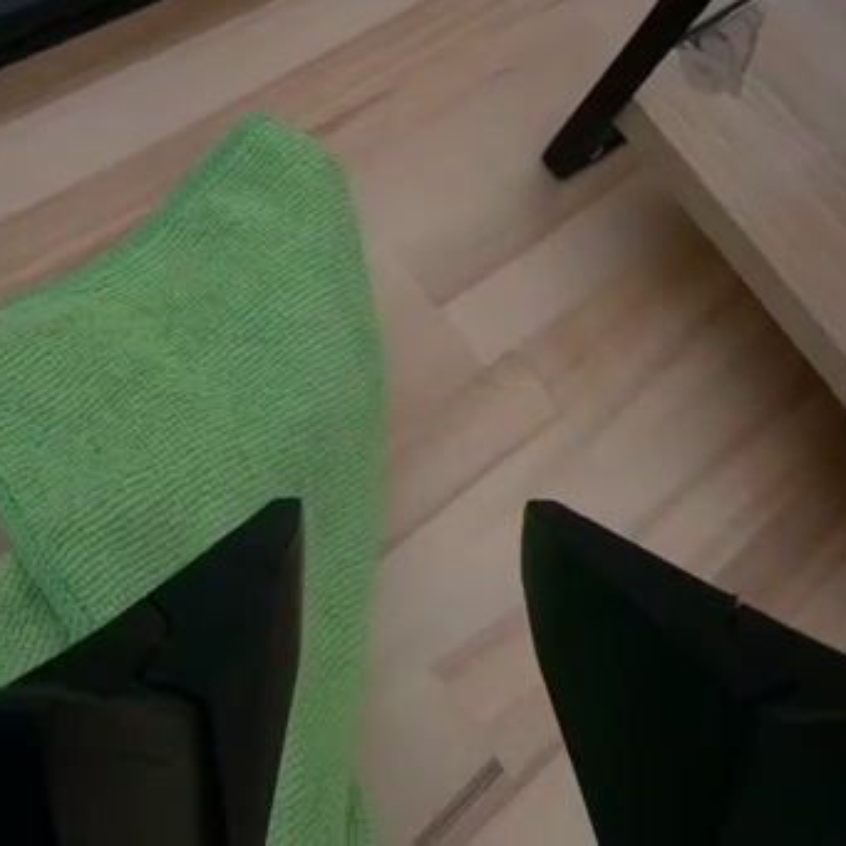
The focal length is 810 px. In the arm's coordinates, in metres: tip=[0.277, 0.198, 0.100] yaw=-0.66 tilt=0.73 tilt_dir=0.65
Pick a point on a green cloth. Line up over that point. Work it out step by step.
Green cloth: pixel (184, 450)
Going straight down, the gripper lands at: (318, 612)
Error right in the image ≈ -0.032 m
Error up in the image ≈ 0.035 m
Image right, in the arm's axes = (cos(yaw), sin(yaw)) = (cos(-0.66), sin(-0.66)) = (0.790, -0.613)
Image up, in the arm's axes = (-sin(yaw), cos(yaw)) = (0.613, 0.790)
Move = error right · image right + error up · image up = -0.032 · (0.790, -0.613) + 0.035 · (0.613, 0.790) = (-0.004, 0.047) m
Goal = tip + move = (0.277, 0.198) + (-0.004, 0.047) = (0.273, 0.245) m
Distance to move = √((-0.004)² + 0.047²) = 0.047 m
Lined up to begin with (within 0.02 m)? 0.047 ≥ 0.02, so no
